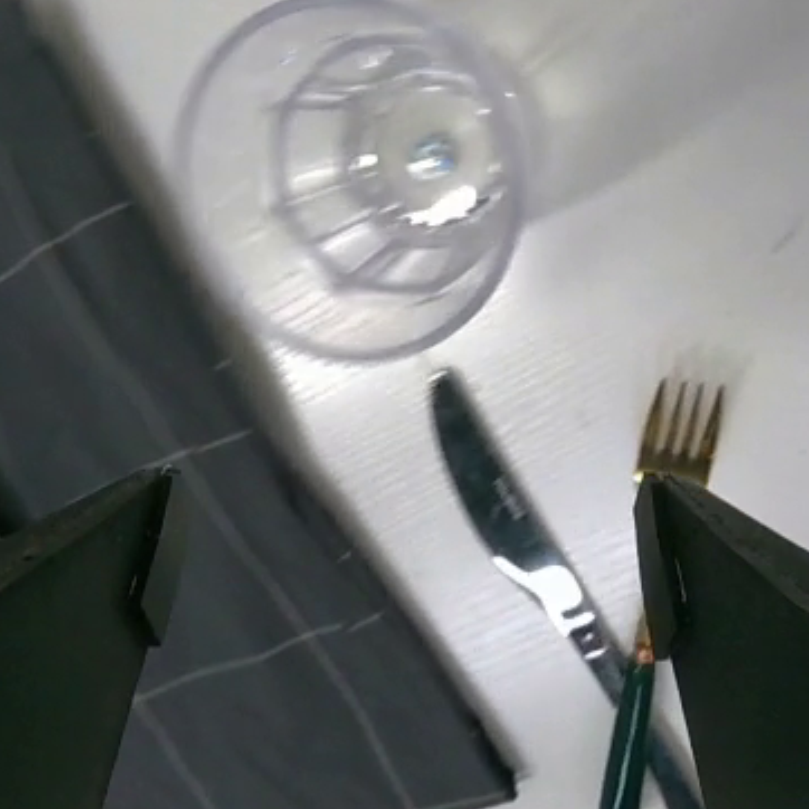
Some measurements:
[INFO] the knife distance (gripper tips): 17.0 cm
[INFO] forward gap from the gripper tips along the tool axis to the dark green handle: 1.6 cm
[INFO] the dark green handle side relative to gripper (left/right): right
